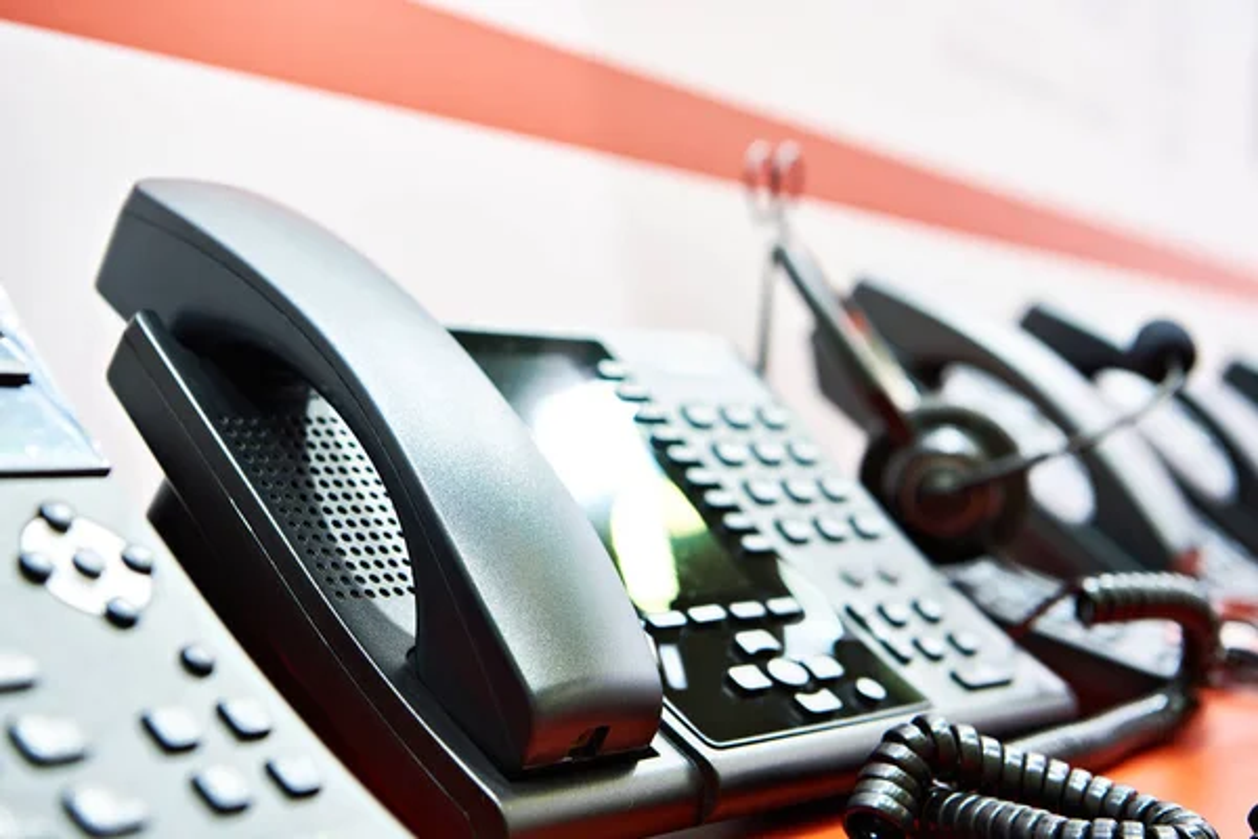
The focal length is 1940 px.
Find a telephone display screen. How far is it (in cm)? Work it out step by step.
Pixel: (611, 470)
Endpoints: (508, 336), (711, 600)
Apparent size = √((711 - 508)² + (600 - 336)²) = 333 px
Physical size ≈ 9.5 cm
Depth = focal length · physical size / apparent size = 1940 · 9.5 / 333 = 55.3 cm
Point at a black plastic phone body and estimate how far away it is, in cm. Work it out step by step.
Pixel: (361, 603)
Endpoints: (118, 393), (1066, 712)
Apparent size = √((1066 - 118)² + (712 - 393)²) = 1000 px
Physical size ≈ 25.2 cm
Depth = focal length · physical size / apparent size = 1940 · 25.2 / 1000 = 48.9 cm
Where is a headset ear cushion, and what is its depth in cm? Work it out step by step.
Pixel: (923, 458)
Endpoints: (875, 435), (1013, 535)
Apparent size = √((1013 - 875)² + (535 - 435)²) = 170 px
Physical size ≈ 6.3 cm
Depth = focal length · physical size / apparent size = 1940 · 6.3 / 170 = 71.9 cm
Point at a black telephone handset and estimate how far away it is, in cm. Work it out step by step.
Pixel: (430, 458)
Endpoints: (175, 181), (644, 747)
Apparent size = √((644 - 175)² + (747 - 181)²) = 735 px
Physical size ≈ 17.3 cm
Depth = focal length · physical size / apparent size = 1940 · 17.3 / 735 = 45.7 cm
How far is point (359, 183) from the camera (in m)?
0.679
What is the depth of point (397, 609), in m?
0.461
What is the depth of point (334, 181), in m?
0.669
